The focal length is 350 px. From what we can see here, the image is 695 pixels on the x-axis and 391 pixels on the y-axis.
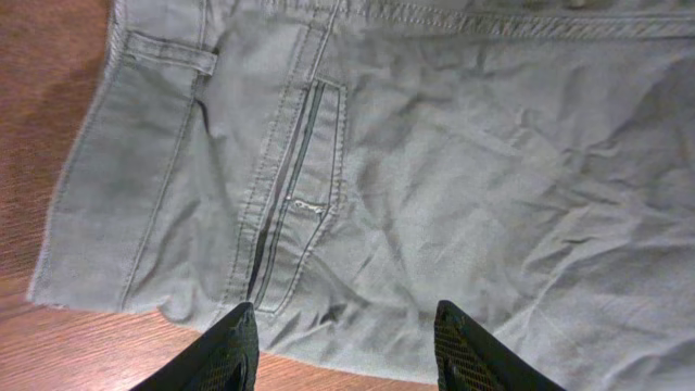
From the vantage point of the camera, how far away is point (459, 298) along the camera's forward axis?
208 mm

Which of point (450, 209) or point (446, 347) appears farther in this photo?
point (450, 209)

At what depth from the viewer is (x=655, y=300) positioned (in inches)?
7.70

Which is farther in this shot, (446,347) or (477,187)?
(477,187)

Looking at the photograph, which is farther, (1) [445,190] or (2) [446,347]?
(1) [445,190]

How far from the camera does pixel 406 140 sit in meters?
0.19

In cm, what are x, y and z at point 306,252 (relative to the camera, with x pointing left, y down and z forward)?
(2.3, 3.1, 19.5)

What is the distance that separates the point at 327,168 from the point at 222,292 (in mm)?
83

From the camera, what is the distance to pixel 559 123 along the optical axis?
202 mm

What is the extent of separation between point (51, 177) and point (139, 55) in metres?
0.08

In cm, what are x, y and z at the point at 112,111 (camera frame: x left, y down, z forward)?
(11.9, -4.3, 17.5)

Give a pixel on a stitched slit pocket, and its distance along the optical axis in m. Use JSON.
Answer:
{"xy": [295, 196], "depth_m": 0.190}

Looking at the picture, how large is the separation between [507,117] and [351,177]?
0.314 feet

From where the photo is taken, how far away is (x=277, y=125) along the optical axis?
0.18 metres

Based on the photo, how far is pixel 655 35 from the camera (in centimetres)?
18.4

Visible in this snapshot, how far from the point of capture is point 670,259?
19.5 centimetres

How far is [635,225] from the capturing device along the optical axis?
7.68 inches

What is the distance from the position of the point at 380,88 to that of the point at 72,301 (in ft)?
0.60
